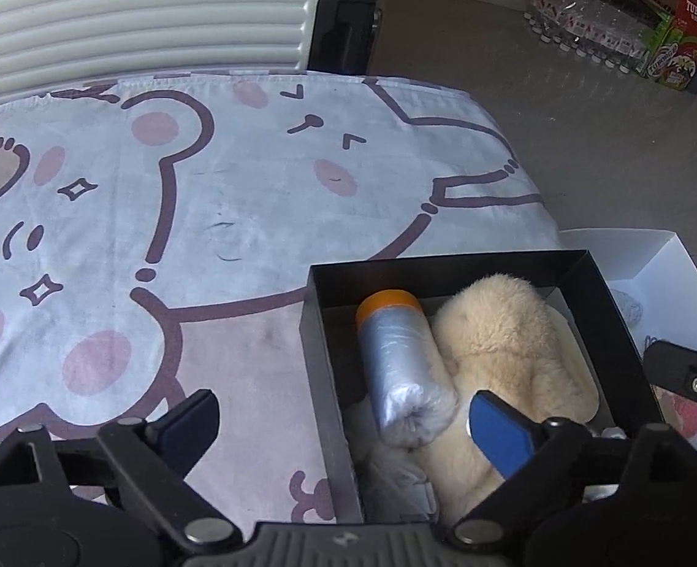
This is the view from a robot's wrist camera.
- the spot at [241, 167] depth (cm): 37.7
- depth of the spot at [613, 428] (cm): 25.7
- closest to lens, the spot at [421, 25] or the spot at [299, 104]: spot at [299, 104]
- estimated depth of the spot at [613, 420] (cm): 27.2
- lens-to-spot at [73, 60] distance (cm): 38.4
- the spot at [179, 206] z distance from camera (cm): 34.3
